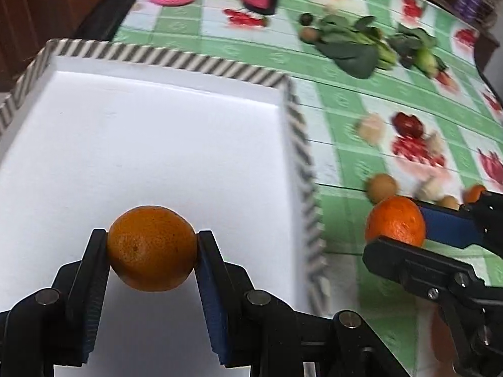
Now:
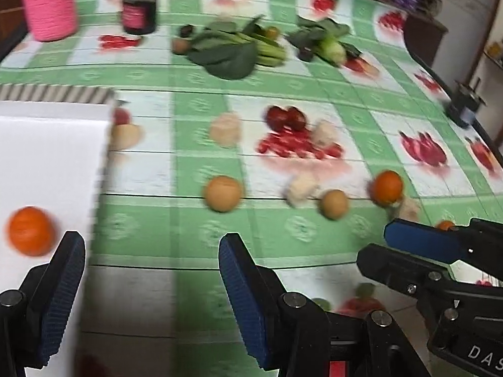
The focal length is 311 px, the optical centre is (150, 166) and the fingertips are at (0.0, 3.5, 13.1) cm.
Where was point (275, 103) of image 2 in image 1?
[397, 108]
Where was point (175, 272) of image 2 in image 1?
[355, 257]
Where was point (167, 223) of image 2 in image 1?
[343, 212]
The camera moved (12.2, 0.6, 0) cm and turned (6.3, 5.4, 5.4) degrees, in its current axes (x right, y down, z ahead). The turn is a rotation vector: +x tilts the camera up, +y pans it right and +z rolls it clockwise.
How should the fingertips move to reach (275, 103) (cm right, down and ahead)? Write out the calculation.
Same point in image 1: (397, 108)
Lens distortion: too large to triangulate
Estimated depth ≈ 31.5 cm
Right of the camera ≈ 13.7 cm
Down from the camera ≈ -7.0 cm
From the fingertips = (right, down, depth) - fingertips = (13.7, -7.0, 31.5) - (0.0, 3.5, 13.1) = (13.7, -10.5, 18.4) cm
If I closed now, would that point be between the fingertips? no
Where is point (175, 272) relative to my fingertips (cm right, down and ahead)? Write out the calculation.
Same point in image 1: (355, 257)
Lens distortion: too large to triangulate
Estimated depth ≈ 18.9 cm
Right of the camera ≈ 1.6 cm
Down from the camera ≈ 6.7 cm
From the fingertips = (right, down, depth) - fingertips = (1.6, 6.7, 18.9) - (0.0, 3.5, 13.1) = (1.6, 3.2, 5.8) cm
If I closed now, would that point be between the fingertips? no
